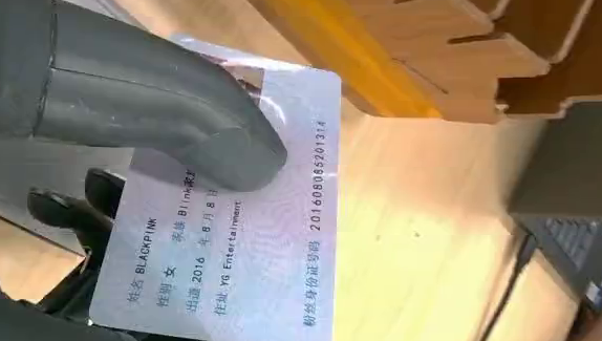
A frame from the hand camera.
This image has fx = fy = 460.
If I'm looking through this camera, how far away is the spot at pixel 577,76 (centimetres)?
19 centimetres
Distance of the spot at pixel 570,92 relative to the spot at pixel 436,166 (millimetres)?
147 millimetres
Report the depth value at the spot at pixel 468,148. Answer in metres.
0.36 metres
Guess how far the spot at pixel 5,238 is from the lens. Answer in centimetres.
17 centimetres
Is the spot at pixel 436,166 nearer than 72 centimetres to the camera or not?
yes
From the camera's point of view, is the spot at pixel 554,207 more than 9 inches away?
yes
